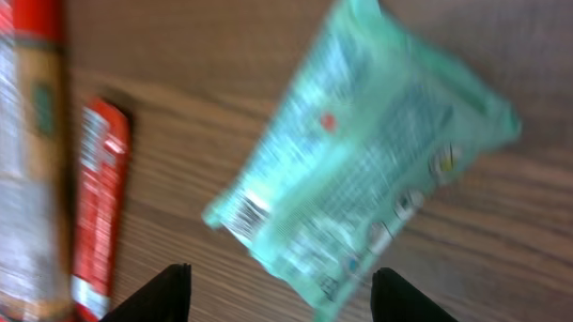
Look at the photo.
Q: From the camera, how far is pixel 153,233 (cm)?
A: roughly 21.0 centimeters
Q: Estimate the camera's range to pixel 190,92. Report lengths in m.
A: roughly 0.181 meters
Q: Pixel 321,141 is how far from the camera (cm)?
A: roughly 13.8 centimeters
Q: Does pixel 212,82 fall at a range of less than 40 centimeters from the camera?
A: yep
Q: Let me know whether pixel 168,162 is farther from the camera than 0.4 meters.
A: nope
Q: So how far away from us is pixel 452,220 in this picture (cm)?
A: roughly 14.3 centimeters
